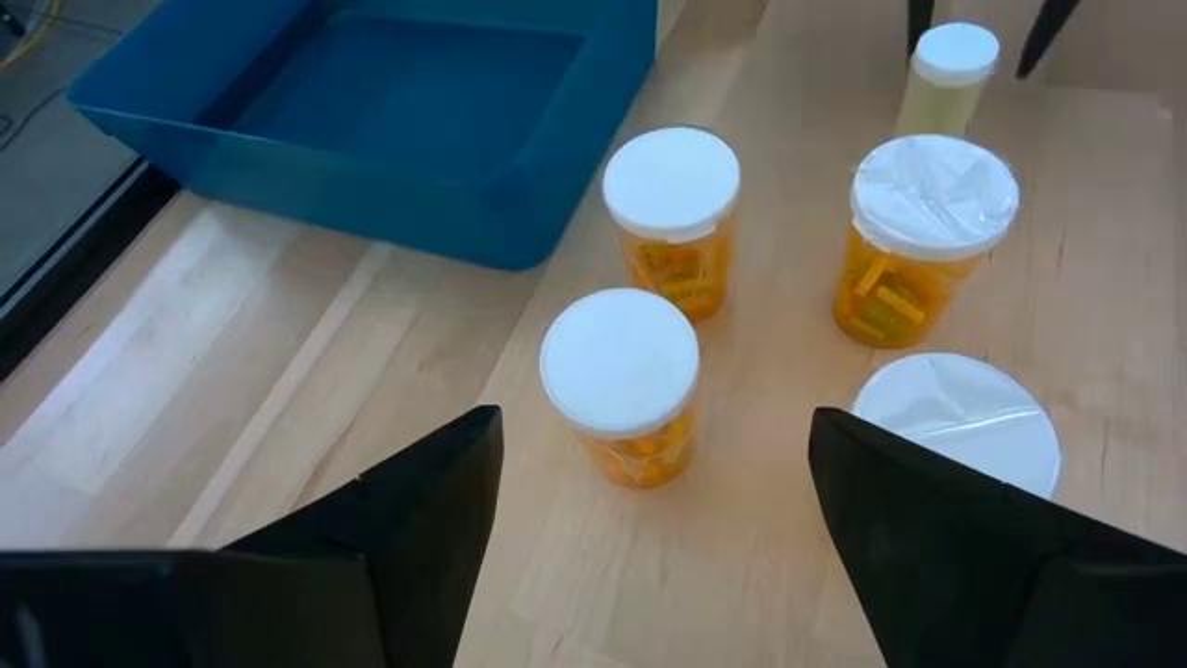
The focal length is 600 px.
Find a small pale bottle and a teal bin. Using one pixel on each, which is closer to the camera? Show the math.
Small pale bottle: pixel (954, 58), depth ≈ 21.4 cm
Teal bin: pixel (401, 121), depth ≈ 34.5 cm
Depths: 21.4 < 34.5
Answer: small pale bottle
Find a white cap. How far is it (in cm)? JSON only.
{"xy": [937, 398], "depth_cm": 14.6}
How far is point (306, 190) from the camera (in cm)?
27.1
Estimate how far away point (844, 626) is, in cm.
18.5
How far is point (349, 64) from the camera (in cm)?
38.3
